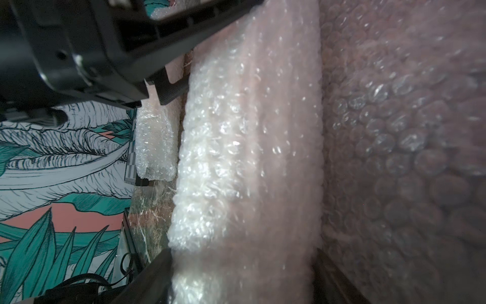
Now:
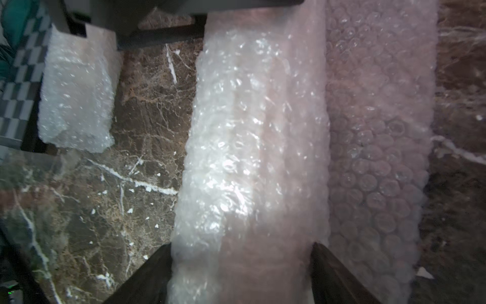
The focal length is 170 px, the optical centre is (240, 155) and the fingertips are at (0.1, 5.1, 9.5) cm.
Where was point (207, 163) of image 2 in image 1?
[189, 170]
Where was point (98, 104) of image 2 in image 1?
[164, 143]
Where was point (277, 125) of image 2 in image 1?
[249, 124]
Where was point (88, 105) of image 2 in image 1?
[159, 145]
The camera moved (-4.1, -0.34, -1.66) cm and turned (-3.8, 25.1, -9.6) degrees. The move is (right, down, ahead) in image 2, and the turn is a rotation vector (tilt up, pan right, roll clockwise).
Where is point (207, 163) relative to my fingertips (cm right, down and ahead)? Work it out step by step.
Same point in image 1: (189, 170)
Lens distortion: small
With the camera's turn undone = (189, 170) rotated by (3.8, -25.1, 9.6) degrees = (87, 143)
Shift in x = 87 - 207 = -120 px
Pixels from centre = 87 - 240 = -153 px
Depth = (focal length * move right - pixels from centre * move ahead) / shift = (170 * (-4.1) - (-153) * (-1.66)) / (-120) = (-697 - 253.98) / (-120) = -950.98 / (-120) = 7.9 cm
Right of the camera = (x - centre x) * depth / focal length = (207 - 240) * 7.9 / 170 = -1.5 cm
Down from the camera = (y - centre y) * depth / focal length = (163 - 155) * 7.9 / 170 = 0.4 cm
From the fingertips = (right, down, depth) - fingertips = (-1.5, 0.4, 7.9) - (0.1, 5.1, 9.5) = (-1.6, -4.7, -1.6) cm
Between the fingers? no
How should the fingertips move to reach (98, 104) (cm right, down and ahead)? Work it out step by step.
Same point in image 1: (164, 143)
Lens distortion: small
With the camera's turn undone = (164, 143) rotated by (3.8, -25.1, 9.6) degrees = (48, 99)
Shift in x = 48 - 98 = -50 px
Pixels from centre = 48 - 240 = -192 px
Depth = (focal length * move right - pixels from centre * move ahead) / shift = (170 * (-4.1) - (-192) * (-1.66)) / (-50) = (-697 - 318.72) / (-50) = -1015.72 / (-50) = 20.3 cm
Right of the camera: about -17.0 cm
Down from the camera: about -5.7 cm
From the fingertips = (right, down, depth) - fingertips = (-17.0, -5.7, 20.3) - (0.1, 5.1, 9.5) = (-17.1, -10.8, 10.8) cm
Between the fingers? no
